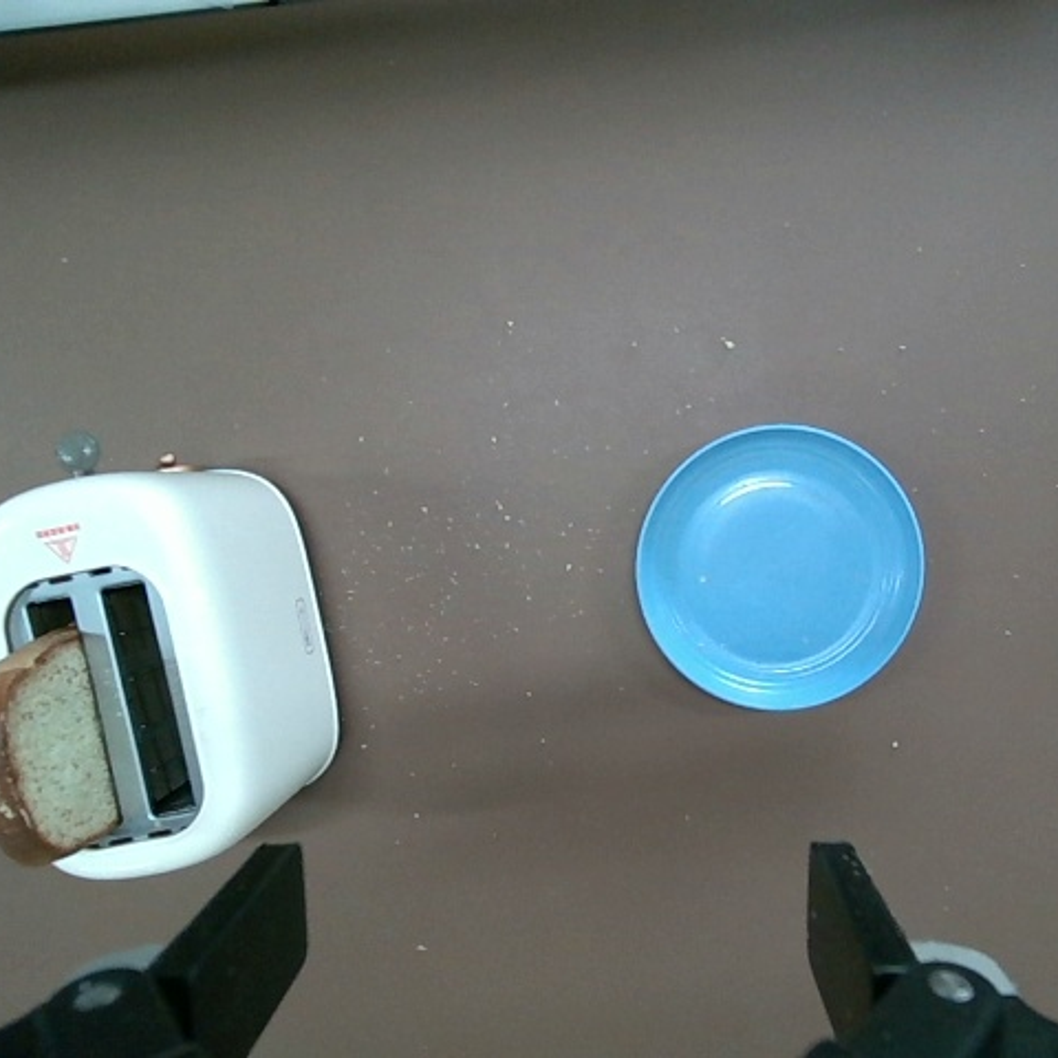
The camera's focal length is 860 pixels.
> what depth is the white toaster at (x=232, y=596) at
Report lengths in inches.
Approximately 19.0 in.
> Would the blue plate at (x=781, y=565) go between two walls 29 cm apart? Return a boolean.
true
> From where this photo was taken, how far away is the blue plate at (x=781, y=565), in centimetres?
Estimated at 60.3 cm.
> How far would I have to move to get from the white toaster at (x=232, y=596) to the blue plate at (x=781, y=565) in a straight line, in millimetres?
roughly 356 mm
